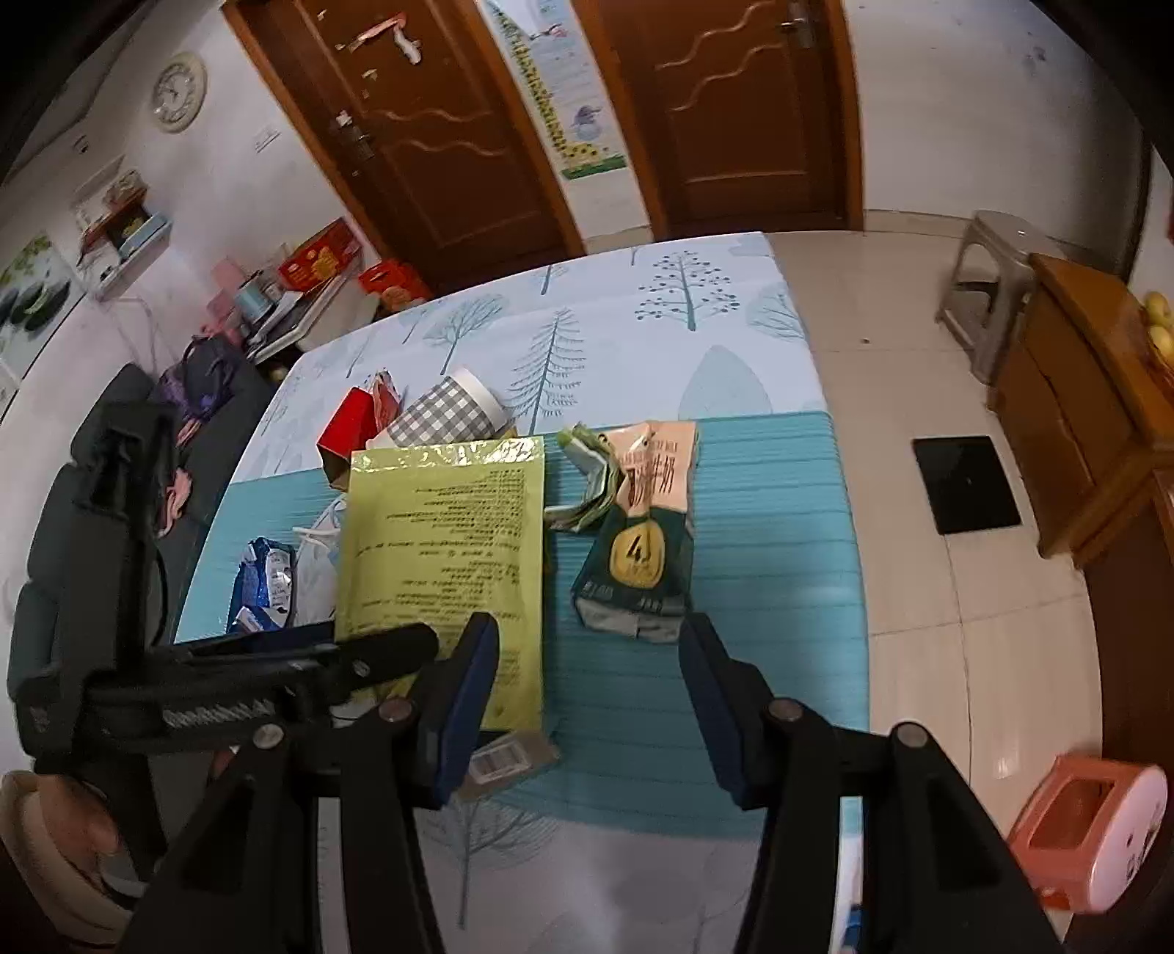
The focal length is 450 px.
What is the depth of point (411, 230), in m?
1.754
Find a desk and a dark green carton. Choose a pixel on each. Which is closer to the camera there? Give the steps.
Desk: at (734, 309), depth ~ 31.0 cm
Dark green carton: at (638, 579), depth ~ 19.0 cm
Depths: 19.0 < 31.0
Answer: dark green carton
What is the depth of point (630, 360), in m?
0.312
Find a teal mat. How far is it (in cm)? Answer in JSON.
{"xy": [771, 587], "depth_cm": 20.3}
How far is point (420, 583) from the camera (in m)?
0.202
